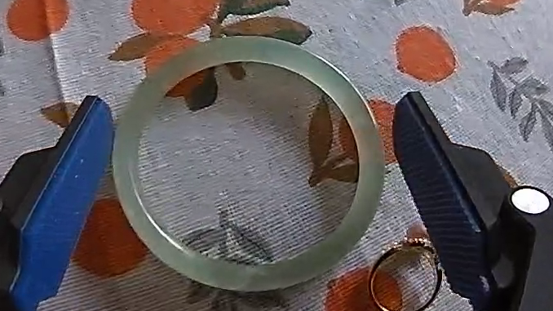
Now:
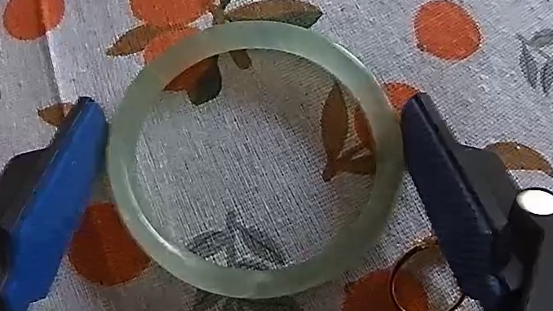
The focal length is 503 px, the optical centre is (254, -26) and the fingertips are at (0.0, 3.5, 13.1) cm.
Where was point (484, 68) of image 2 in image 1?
[458, 91]
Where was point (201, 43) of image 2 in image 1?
[200, 54]
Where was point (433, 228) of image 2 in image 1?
[412, 231]
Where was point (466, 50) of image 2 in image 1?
[441, 73]
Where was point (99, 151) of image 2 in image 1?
[106, 152]
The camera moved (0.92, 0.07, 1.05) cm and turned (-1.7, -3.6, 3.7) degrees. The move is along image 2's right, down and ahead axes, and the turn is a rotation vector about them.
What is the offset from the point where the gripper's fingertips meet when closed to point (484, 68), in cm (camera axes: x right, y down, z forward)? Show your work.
Same point in image 1: (458, 91)
Lens distortion: too large to triangulate
Depth ≈ 13.3 cm
Right of the camera ≈ 6.7 cm
Down from the camera ≈ 2.7 cm
From the fingertips = (right, down, depth) − fingertips = (6.7, 2.7, 13.3) − (0.0, 3.5, 13.1) = (6.7, -0.8, 0.2) cm
Between the fingers? no
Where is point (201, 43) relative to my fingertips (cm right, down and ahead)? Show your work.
Same point in image 1: (200, 54)
Lens distortion: small
Without the rotation = (200, 54) rotated by (1.7, 3.6, -3.7) degrees = (237, 41)
Shift in x = 237 − 201 = 36 px
Pixels from centre = 237 − 254 = -17 px
Depth = (focal length × move right − pixels from centre × move ahead) ÷ shift = (503 × 0.92 − (-17) × 1.05) ÷ 36 = (462.76 − (-17.85)) ÷ 36 = 480.61 ÷ 36 = 13.4 cm
Right of the camera = (x − centre x) × depth ÷ focal length = (201 − 254) × 13.4 ÷ 503 = -1.4 cm
Down from the camera = (y − centre y) × depth ÷ focal length = (43 − (-26)) × 13.4 ÷ 503 = 1.8 cm
From the fingertips = (right, down, depth) − fingertips = (-1.4, 1.8, 13.4) − (0.0, 3.5, 13.1) = (-1.4, -1.7, 0.3) cm
Between the fingers? maybe
